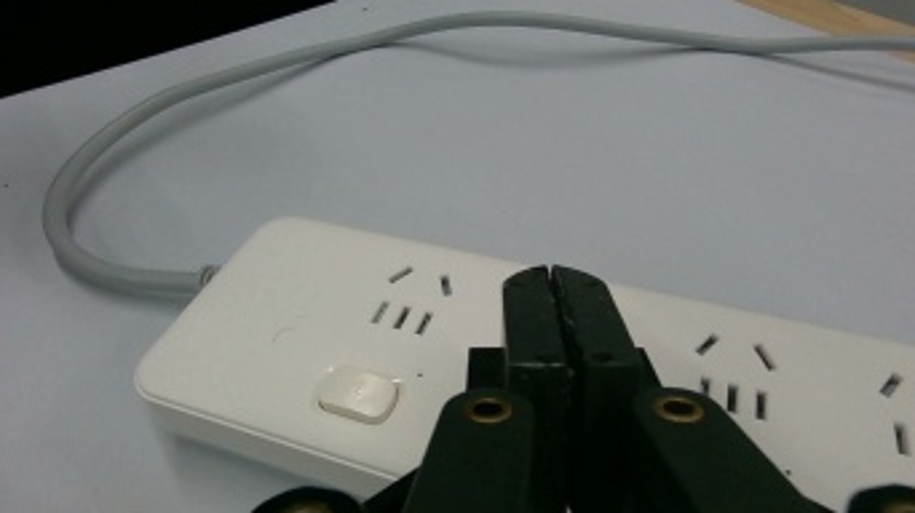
(1) open gripper how much for the white switch at (359, 394), in cm?
Solution: 1.1 cm
(2) Estimate the actual length of the white switch at (359, 394). Give it in cm.
Solution: 1.8 cm
